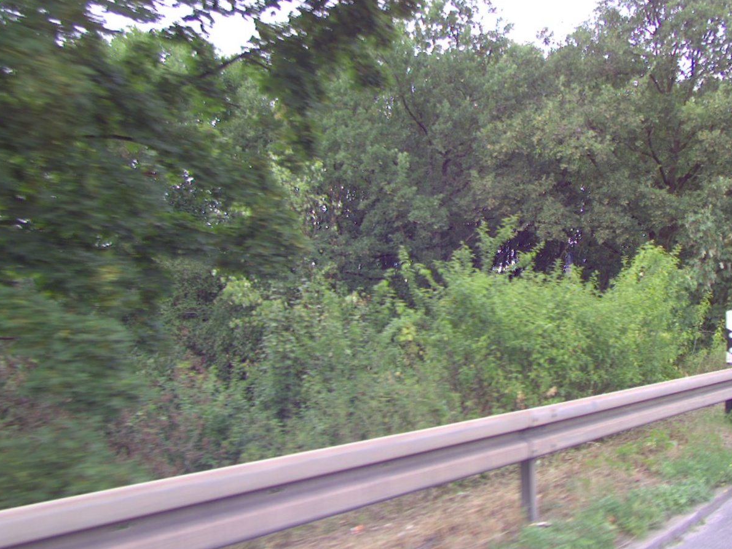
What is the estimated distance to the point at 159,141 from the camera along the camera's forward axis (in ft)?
17.7

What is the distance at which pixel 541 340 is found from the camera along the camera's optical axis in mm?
7774

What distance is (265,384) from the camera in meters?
10.7

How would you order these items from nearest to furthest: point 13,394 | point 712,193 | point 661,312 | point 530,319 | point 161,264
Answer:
point 161,264
point 530,319
point 661,312
point 712,193
point 13,394

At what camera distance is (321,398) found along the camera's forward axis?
9.95 m

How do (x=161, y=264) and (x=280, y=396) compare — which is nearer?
(x=161, y=264)

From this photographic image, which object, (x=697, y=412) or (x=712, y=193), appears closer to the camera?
(x=697, y=412)

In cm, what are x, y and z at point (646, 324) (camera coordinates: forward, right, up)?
(961, 448, -78)

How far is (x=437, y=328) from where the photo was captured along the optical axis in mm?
8425

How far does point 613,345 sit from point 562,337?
33.5 inches

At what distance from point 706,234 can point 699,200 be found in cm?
145

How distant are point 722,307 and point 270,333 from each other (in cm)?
894

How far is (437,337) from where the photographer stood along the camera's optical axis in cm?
773

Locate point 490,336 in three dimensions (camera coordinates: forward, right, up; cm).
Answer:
(775, 160, -77)

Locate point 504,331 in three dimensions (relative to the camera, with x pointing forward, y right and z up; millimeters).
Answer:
(7684, 1762, -698)

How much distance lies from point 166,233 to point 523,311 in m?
4.22

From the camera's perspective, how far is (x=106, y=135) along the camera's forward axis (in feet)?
18.4

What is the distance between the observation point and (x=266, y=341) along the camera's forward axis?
423 inches

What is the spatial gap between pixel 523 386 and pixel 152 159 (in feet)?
15.8

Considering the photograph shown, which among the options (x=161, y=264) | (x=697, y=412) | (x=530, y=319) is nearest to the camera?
(x=161, y=264)

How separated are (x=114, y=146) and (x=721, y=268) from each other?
12.1 m

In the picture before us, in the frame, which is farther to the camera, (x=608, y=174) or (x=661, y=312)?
(x=608, y=174)

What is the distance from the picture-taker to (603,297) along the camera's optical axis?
9.02 meters
